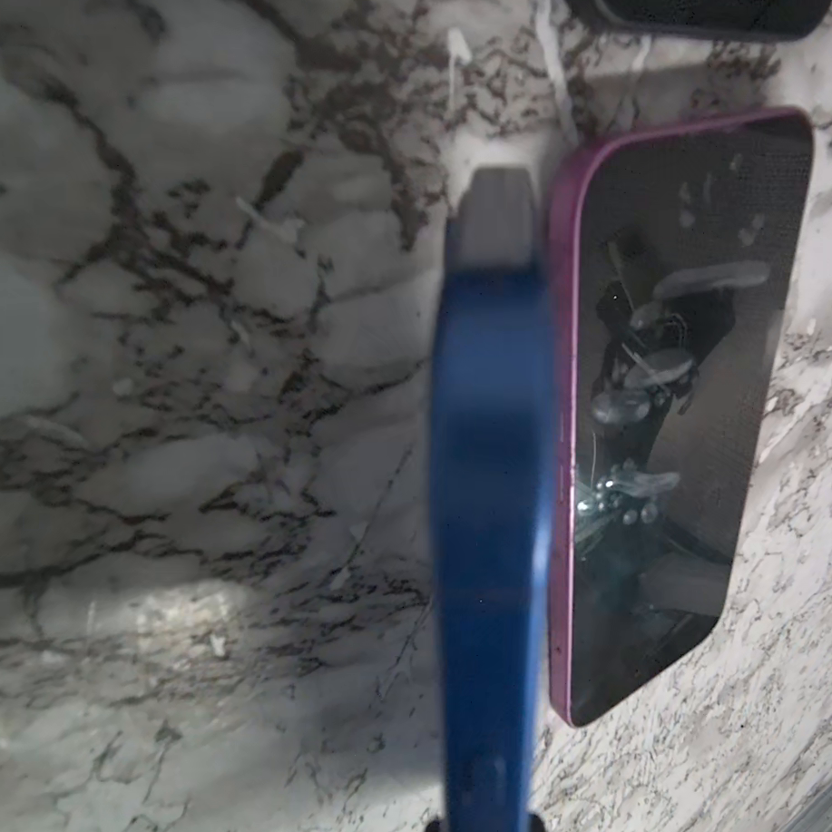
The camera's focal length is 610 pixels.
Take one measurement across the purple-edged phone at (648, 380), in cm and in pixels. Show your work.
Physical size ≈ 14.5 cm
Edges: (592, 720), (691, 123)
Apparent size = √((691 - 592)² + (720 - 123)²) = 605 px
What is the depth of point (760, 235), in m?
0.137
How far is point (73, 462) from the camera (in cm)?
8.6
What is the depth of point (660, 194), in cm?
11.6
